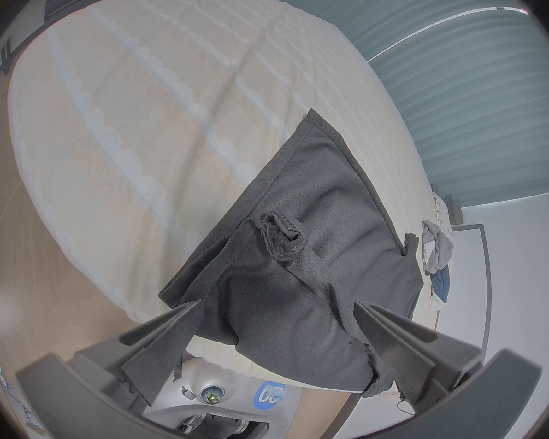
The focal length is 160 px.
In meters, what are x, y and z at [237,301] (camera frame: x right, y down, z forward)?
(-0.031, 0.068, 0.124)

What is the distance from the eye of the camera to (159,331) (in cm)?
5.3

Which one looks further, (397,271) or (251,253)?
(397,271)

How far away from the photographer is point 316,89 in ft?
0.78

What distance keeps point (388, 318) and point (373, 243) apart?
210mm

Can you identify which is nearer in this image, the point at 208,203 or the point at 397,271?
the point at 208,203

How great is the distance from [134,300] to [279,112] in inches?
9.27

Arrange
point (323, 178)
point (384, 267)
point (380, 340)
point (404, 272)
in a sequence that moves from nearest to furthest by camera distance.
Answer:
point (380, 340)
point (323, 178)
point (384, 267)
point (404, 272)

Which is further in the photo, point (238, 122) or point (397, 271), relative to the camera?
point (397, 271)

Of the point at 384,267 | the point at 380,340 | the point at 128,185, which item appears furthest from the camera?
the point at 384,267

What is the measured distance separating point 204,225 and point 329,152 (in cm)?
18.0

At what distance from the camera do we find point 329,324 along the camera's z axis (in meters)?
0.17

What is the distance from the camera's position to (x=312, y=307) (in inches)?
6.20

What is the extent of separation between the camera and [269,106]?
17.1 cm

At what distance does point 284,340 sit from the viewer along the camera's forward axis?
0.14 metres

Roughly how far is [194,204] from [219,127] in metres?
0.08

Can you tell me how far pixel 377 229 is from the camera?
0.26m

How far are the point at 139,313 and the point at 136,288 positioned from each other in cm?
2.3

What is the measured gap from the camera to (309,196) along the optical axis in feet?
0.57

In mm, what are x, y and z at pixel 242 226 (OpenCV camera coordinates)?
(-26, 6, 129)

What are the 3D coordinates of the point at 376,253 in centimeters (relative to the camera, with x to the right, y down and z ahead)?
(17.0, 5.6, 24.2)

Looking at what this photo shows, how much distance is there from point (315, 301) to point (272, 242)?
0.09 meters

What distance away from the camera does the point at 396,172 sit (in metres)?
0.40
